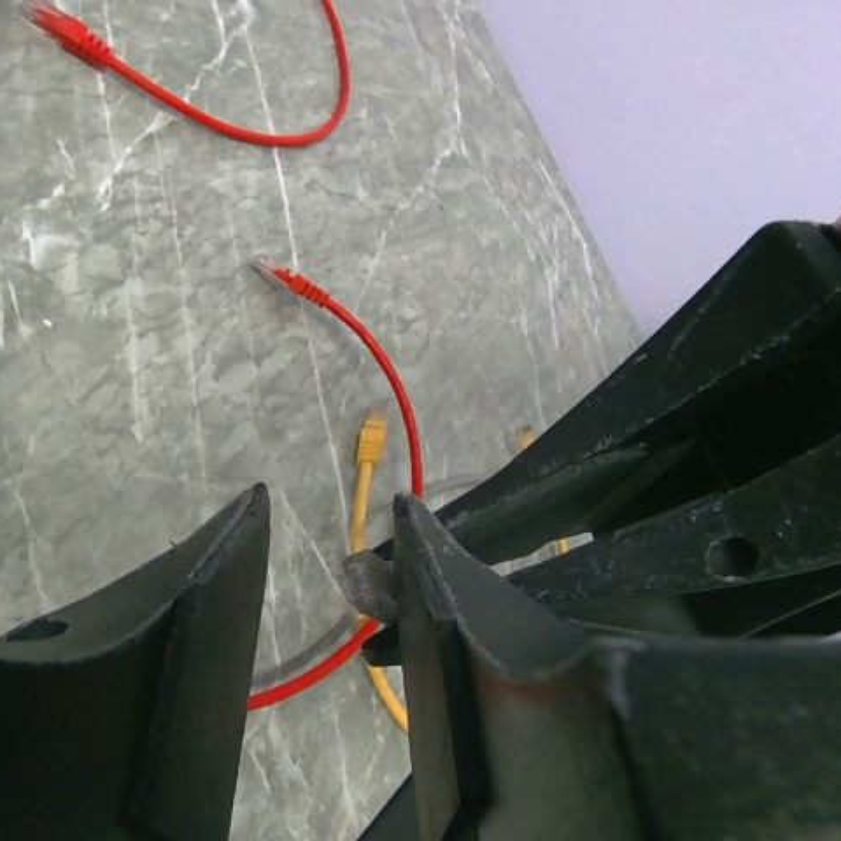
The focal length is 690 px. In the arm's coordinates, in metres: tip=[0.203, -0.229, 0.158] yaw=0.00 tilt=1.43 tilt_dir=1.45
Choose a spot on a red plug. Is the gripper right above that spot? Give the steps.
Red plug: at (69, 30)
Spot straight below the gripper: (71, 618)
Offset right in the picture ≈ -0.066 m
Offset up in the picture ≈ 0.261 m
Picture right, in the arm's axes = (cos(yaw), sin(yaw)) = (cos(0.00), sin(0.00)) = (1.000, 0.000)
Picture up, in the arm's axes = (-sin(yaw), cos(yaw)) = (0.000, 1.000)
Move = offset right · picture right + offset up · picture up = -0.066 · (1.000, 0.000) + 0.261 · (0.000, 1.000) = (-0.066, 0.261) m
Target = tip + move = (0.203, -0.229) + (-0.066, 0.261) = (0.137, 0.032) m
Distance to move = √((-0.066)² + 0.261²) = 0.269 m
Lined up (within 0.02 m)? 0.269 ≥ 0.02, so no
